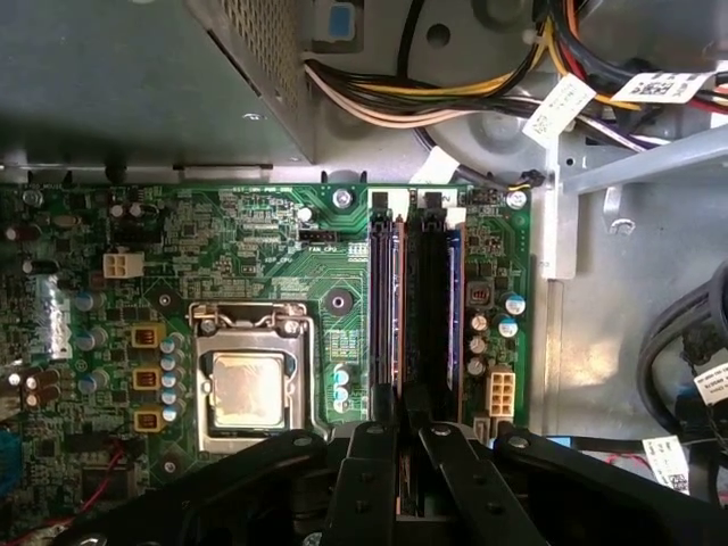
Does the gap between the lens and the spot at pixel (7, 322) exceed 360 millimetres? True or false?
=> false
Does the gap between the lens and the spot at pixel (671, 474) exceed 300 millimetres? True or false?
=> false
Does the gap between the lens and the spot at pixel (117, 371) exceed 360 millimetres? True or false?
=> false
Does the gap between the lens and the spot at pixel (437, 142) exceed 500 millimetres? True or false?
=> false
Does the gap between the lens and the spot at pixel (117, 472) exceed 400 millimetres? True or false?
=> false
Does the gap between the lens and the spot at pixel (393, 484) exceed 200 millimetres? True or false?
=> false
What distance is the spot at pixel (636, 229) from the camera at? No need to be exact. Write numbers in words.
=> two hundred three millimetres
Find the distance between the spot at pixel (636, 229) and the spot at pixel (671, 474). No need to be exact. Write numbers in words.
=> one hundred four millimetres
